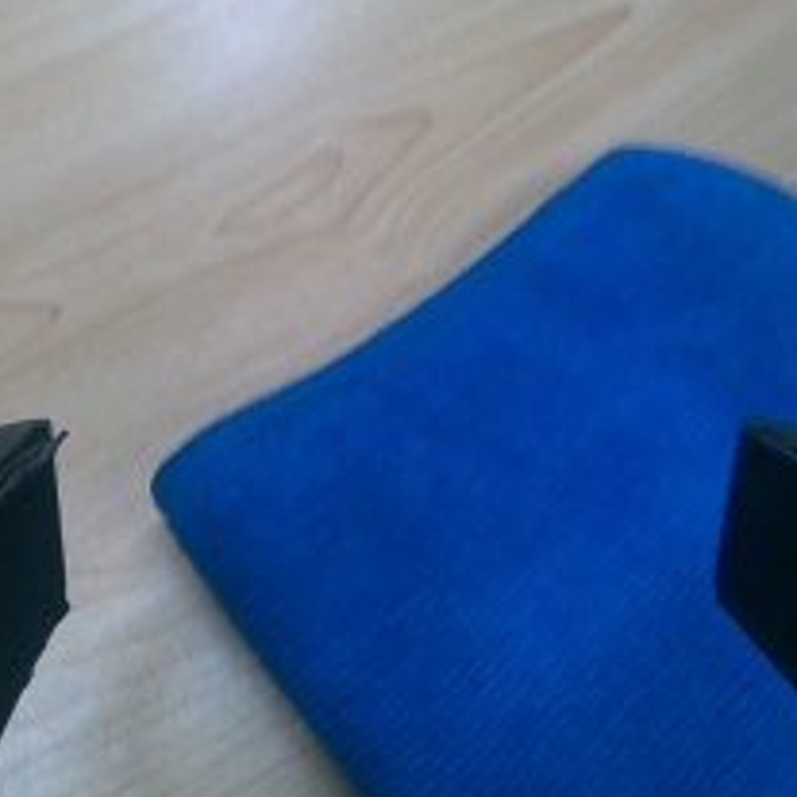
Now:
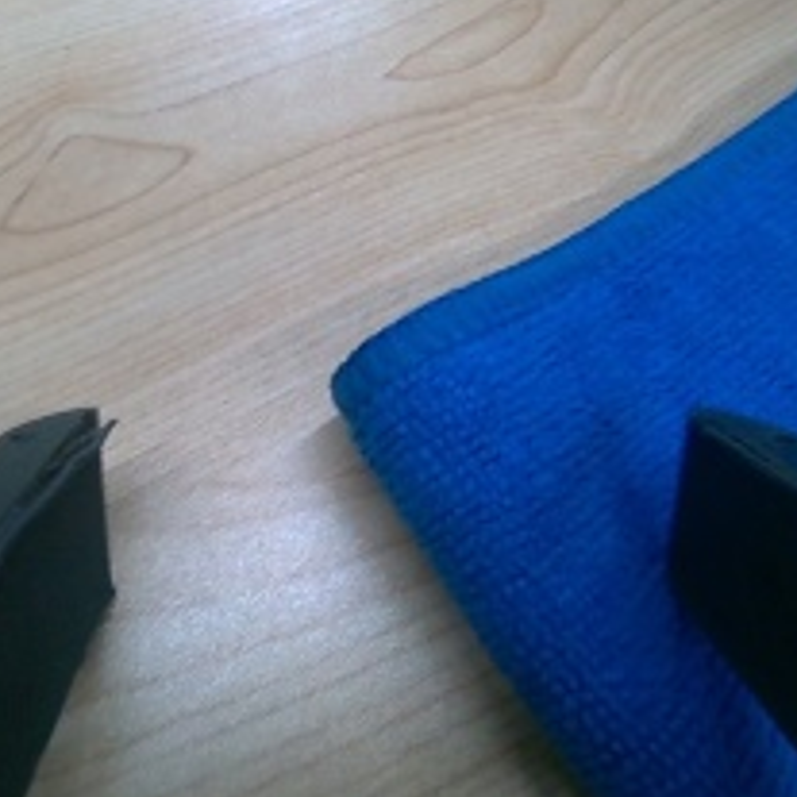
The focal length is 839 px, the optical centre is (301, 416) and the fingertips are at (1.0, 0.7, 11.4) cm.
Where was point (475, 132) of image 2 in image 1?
[284, 272]
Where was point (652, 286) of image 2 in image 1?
[409, 387]
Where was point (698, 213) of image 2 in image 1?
[449, 329]
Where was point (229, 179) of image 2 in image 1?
[88, 328]
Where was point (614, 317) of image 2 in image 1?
[376, 420]
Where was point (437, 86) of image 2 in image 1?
[254, 236]
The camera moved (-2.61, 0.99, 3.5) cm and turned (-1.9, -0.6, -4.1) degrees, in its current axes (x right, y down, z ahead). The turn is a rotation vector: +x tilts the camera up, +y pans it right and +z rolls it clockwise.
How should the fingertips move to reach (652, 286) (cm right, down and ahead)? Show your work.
In image 1: (409, 387)
Lens distortion: small
Without the rotation = (409, 387) rotated by (1.9, 0.6, 4.1) degrees = (421, 367)
Shift in x = 421 − 652 = -231 px
Pixels from centre = 421 − 301 = 120 px
Depth = (focal length × move right − pixels from centre × move ahead) / shift = (839 × (-2.61) − 120 × 3.5) / (-231) = (-2189.79 − 420) / (-231) = -2609.79 / (-231) = 11.3 cm
Right of the camera = (x − centre x) × depth / focal length = (652 − 301) × 11.3 / 839 = 4.7 cm
Down from the camera = (y − centre y) × depth / focal length = (286 − 416) × 11.3 / 839 = -1.8 cm
From the fingertips = (right, down, depth) − fingertips = (4.7, -1.8, 11.3) − (1.0, 0.7, 11.4) = (3.7, -2.5, -0.1) cm
Between the fingers? no
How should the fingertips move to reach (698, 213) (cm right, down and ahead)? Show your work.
In image 1: (449, 329)
Lens distortion: small
Without the rotation = (449, 329) rotated by (1.9, 0.6, 4.1) degrees = (466, 312)
Shift in x = 466 − 698 = -232 px
Pixels from centre = 466 − 301 = 165 px
Depth = (focal length × move right − pixels from centre × move ahead) / shift = (839 × (-2.61) − 165 × 3.5) / (-232) = (-2189.79 − 577.5) / (-232) = -2767.29 / (-232) = 11.9 cm
Right of the camera = (x − centre x) × depth / focal length = (698 − 301) × 11.9 / 839 = 5.6 cm
Down from the camera = (y − centre y) × depth / focal length = (213 − 416) × 11.9 / 839 = -2.9 cm
From the fingertips = (right, down, depth) − fingertips = (5.6, -2.9, 11.9) − (1.0, 0.7, 11.4) = (4.6, -3.6, 0.5) cm
Between the fingers? no
